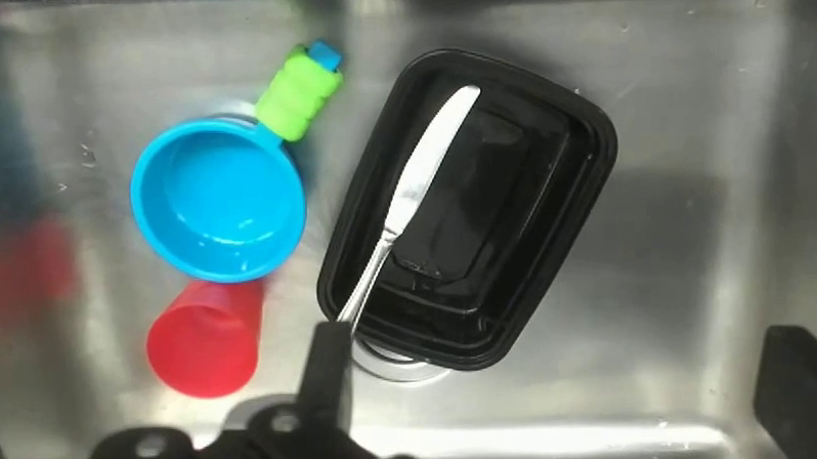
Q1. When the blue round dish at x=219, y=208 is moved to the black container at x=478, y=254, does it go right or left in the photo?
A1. Right.

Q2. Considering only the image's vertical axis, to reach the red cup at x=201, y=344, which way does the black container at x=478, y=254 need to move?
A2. Down.

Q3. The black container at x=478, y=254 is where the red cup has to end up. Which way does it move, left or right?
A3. Right.

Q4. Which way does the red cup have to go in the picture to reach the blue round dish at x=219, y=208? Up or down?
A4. Up.

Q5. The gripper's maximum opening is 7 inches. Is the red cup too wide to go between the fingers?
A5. No.

